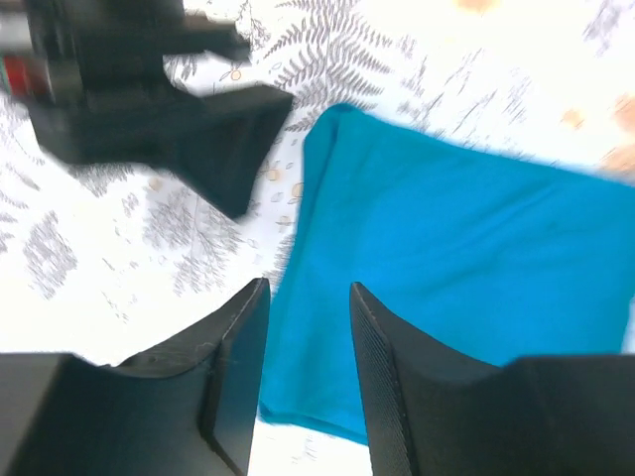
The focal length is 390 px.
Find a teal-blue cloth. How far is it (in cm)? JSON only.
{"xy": [499, 253], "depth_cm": 23.6}
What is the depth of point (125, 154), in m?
0.128
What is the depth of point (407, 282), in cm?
24.1
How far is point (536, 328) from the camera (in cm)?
23.0
